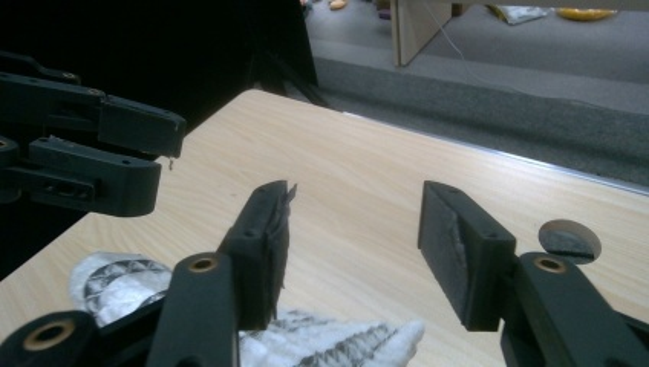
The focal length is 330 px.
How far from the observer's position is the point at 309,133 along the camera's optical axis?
500mm

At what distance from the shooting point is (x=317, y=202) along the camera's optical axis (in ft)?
1.340

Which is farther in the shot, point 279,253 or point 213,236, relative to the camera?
point 213,236

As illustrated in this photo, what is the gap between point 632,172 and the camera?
1.030m

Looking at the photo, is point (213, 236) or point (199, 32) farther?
point (199, 32)

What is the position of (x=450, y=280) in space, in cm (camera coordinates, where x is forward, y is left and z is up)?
(8.4, -3.2, -2.4)

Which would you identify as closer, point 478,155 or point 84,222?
point 478,155

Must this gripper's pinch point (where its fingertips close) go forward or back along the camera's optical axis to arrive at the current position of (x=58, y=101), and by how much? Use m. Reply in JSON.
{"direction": "forward", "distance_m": 0.054}

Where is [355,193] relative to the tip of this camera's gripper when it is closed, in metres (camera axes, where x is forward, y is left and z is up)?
(0.293, -0.031, -0.002)

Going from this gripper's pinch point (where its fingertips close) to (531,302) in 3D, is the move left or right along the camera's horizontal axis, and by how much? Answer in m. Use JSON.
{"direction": "right", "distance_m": 0.029}

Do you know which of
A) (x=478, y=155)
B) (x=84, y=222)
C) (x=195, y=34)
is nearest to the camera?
(x=478, y=155)

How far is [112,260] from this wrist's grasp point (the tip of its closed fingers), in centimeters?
11.8

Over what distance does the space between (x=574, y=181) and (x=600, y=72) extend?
1.413 meters

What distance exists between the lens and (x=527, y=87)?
1.391 m

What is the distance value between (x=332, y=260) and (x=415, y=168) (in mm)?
156

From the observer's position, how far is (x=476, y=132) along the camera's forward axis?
1299 millimetres

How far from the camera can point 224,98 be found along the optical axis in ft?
4.578

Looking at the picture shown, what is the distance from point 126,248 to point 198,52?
1.013m

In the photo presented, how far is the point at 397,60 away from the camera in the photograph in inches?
65.84

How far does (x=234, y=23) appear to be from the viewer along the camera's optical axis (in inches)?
51.91

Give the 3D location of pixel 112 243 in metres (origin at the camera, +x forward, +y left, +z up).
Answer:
(0.430, 0.274, -0.077)

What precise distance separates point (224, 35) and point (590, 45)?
1.612m

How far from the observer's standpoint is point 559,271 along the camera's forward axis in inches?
2.50

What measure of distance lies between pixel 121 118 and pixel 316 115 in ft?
1.212

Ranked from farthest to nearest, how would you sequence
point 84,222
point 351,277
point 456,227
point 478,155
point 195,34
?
point 195,34
point 84,222
point 478,155
point 351,277
point 456,227

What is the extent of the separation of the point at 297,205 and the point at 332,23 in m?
2.087

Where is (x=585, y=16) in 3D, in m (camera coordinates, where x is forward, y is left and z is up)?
(1.636, -1.301, 0.838)
